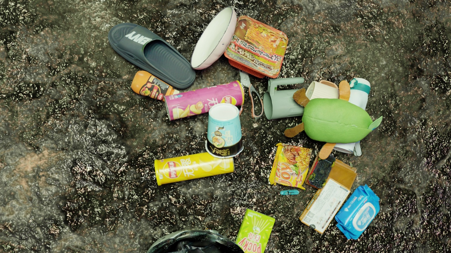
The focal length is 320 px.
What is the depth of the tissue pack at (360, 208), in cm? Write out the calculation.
Edges: (373, 192), (342, 232)
Real size across the line of sight ≈ 14.8 cm
Size in pixels = √((373 - 342)² + (232 - 192)²) = 51 px
Depth = focal length · real size / size in pixels = 320 · 14.8 / 51 = 92.9 cm
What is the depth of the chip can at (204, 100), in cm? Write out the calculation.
Edges: (166, 108), (244, 92)
Real size across the line of sight ≈ 21.8 cm
Size in pixels = √((244 - 166)² + (108 - 92)²) = 80 px
Depth = focal length · real size / size in pixels = 320 · 21.8 / 80 = 87.2 cm
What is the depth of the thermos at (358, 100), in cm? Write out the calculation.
Edges: (364, 78), (346, 153)
Real size across the line of sight ≈ 23.0 cm
Size in pixels = √((364 - 346)² + (153 - 78)²) = 77 px
Depth = focal length · real size / size in pixels = 320 · 23.0 / 77 = 95.6 cm
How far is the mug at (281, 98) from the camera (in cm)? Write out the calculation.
Edges: (283, 78), (283, 117)
Real size across the line of sight ≈ 11.4 cm
Size in pixels = 117 - 78 = 39 px
Depth = focal length · real size / size in pixels = 320 · 11.4 / 39 = 93.5 cm
